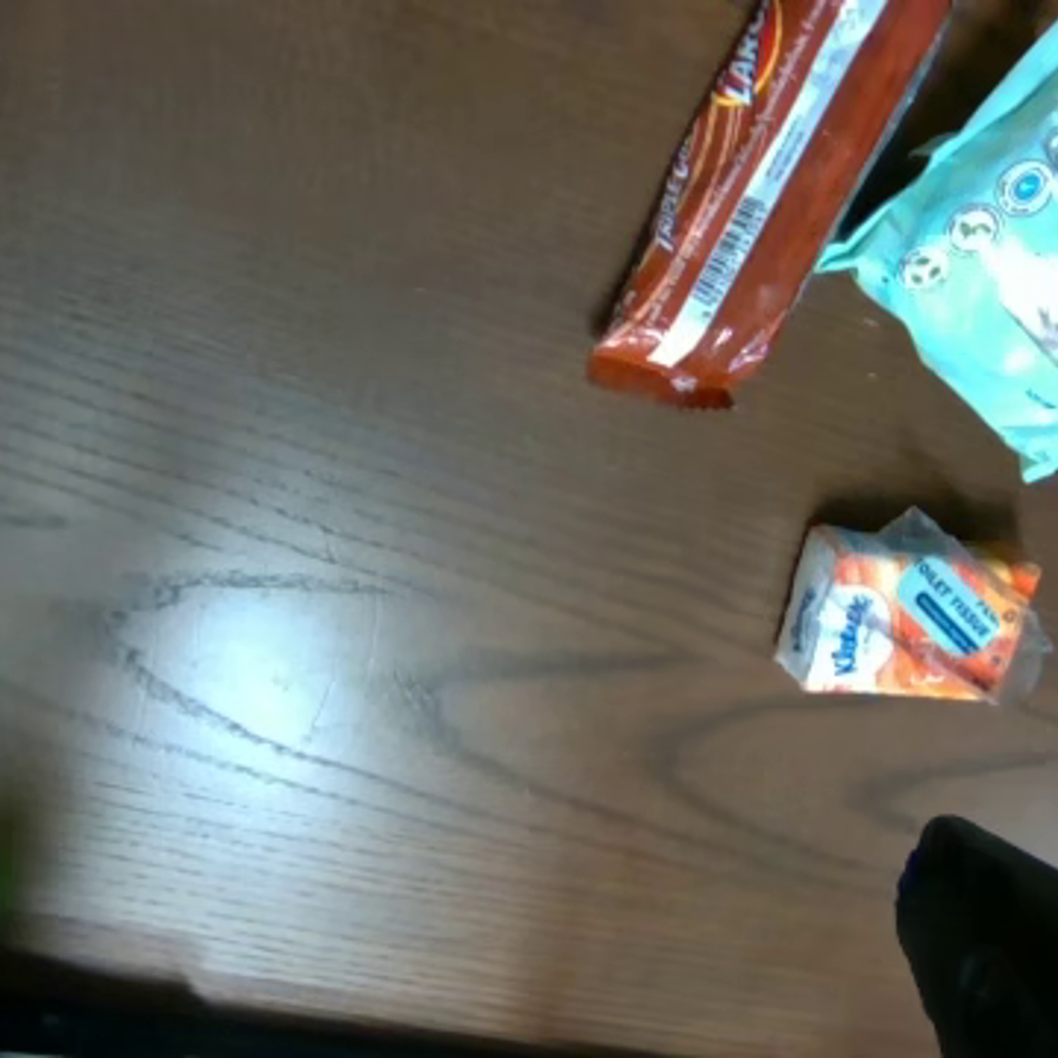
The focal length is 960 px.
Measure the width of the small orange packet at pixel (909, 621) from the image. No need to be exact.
8 cm
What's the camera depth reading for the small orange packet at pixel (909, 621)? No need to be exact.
31 cm
